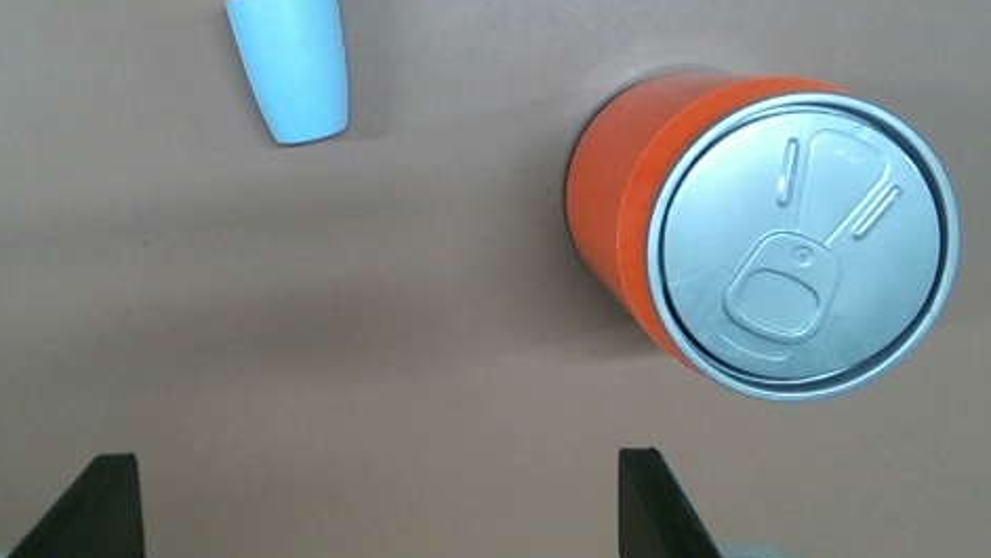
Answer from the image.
Taking rightward in the camera view as positive, is the sideways position of the cup minus that of the gripper positive or negative?
Negative.
Shifting the gripper to the camera's left: is that moving closer to the cup?
Yes.
